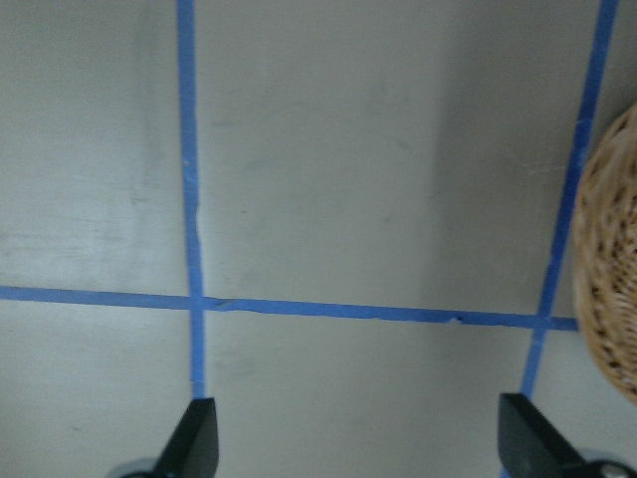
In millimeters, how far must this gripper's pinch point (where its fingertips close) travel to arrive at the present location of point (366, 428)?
208

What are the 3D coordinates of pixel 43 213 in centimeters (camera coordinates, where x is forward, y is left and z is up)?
(29.5, 17.7, 1.6)

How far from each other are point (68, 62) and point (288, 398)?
0.858 ft

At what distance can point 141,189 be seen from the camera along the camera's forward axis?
0.954 ft

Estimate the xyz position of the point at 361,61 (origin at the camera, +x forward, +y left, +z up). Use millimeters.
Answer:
(268, -24, 103)

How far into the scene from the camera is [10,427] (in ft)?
1.139

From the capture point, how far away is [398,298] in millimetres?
314

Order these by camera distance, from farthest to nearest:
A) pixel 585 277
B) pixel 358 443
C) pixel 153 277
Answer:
1. pixel 358 443
2. pixel 153 277
3. pixel 585 277

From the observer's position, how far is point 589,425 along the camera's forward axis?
13.72 inches

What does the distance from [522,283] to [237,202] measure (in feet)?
0.644

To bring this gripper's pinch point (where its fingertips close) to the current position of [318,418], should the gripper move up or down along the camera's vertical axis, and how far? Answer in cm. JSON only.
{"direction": "down", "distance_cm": 7.6}

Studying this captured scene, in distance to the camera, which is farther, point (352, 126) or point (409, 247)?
point (409, 247)

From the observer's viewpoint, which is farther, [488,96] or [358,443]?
[358,443]

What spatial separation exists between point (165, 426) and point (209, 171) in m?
0.198

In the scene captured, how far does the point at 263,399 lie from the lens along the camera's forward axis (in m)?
0.339

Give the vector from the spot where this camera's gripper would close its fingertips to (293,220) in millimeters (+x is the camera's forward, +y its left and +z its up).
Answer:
(137, 29, 69)

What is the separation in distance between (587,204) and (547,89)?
3.18 inches

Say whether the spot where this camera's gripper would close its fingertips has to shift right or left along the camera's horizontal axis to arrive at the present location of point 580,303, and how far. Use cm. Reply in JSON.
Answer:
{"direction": "right", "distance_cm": 12.7}

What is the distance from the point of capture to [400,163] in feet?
0.938

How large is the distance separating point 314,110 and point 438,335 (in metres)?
0.174

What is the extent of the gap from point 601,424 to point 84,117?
420mm

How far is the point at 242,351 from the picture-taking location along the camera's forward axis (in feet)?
1.072

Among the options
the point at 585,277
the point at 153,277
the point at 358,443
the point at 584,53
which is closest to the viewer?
the point at 585,277

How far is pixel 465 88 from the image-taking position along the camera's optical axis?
27.2 centimetres

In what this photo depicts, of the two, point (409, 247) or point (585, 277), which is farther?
point (409, 247)

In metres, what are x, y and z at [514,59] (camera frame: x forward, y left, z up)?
(0.267, -0.112, 0.104)

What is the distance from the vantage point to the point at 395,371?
333 mm
